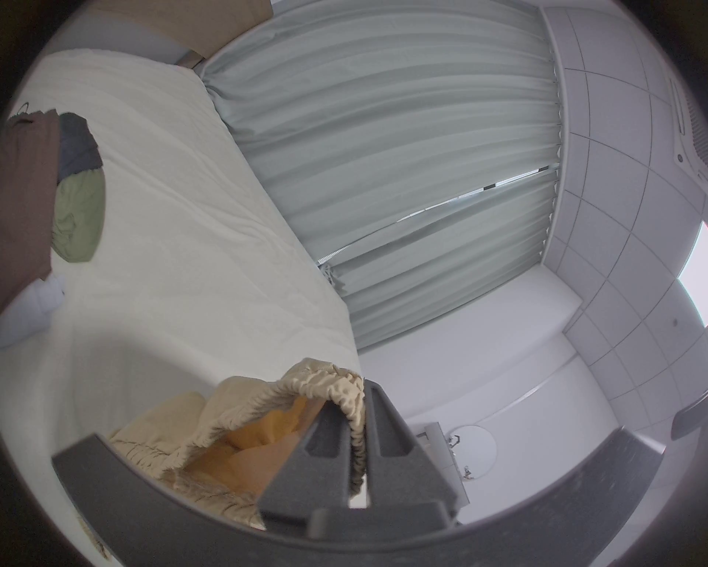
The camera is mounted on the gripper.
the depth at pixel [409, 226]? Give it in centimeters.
Roughly 132 centimeters.
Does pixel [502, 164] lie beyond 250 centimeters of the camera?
No.
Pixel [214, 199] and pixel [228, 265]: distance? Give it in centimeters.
Best guess: 23 centimeters.
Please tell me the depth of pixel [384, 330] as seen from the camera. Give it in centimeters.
The camera is 202 centimeters from pixel [384, 330].
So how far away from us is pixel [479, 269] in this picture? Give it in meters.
The depth is 1.73 meters.
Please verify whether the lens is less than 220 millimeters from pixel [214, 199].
No.
